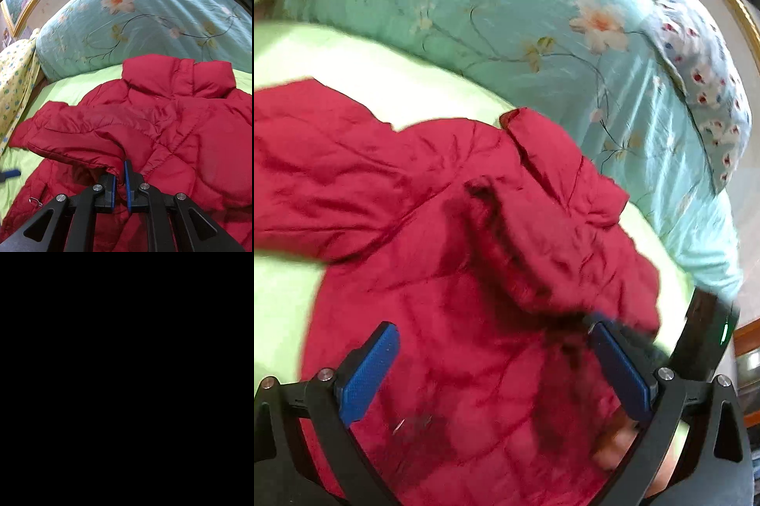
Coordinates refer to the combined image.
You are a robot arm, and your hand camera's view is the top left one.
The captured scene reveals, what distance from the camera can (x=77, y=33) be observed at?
309mm

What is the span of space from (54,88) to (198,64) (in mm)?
573

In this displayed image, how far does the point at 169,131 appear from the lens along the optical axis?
14.0cm

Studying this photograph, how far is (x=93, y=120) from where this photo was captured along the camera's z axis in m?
0.141

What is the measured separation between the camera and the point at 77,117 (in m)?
0.141

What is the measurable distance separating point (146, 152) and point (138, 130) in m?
0.029

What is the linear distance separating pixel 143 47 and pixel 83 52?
229mm

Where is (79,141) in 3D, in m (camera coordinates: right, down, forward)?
(-0.044, 0.015, 0.107)

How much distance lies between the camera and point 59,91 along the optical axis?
440 mm

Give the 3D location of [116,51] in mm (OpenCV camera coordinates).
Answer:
(-28, -242, 336)

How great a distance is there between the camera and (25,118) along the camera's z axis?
438 mm

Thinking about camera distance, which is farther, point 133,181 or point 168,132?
point 168,132

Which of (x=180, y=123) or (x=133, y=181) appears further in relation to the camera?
(x=180, y=123)

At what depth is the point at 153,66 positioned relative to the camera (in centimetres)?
22.1

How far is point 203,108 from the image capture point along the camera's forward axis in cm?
14.5

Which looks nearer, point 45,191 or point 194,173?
point 194,173

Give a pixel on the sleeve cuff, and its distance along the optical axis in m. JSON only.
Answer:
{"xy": [113, 166], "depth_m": 0.093}

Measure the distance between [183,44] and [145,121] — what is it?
28.0cm
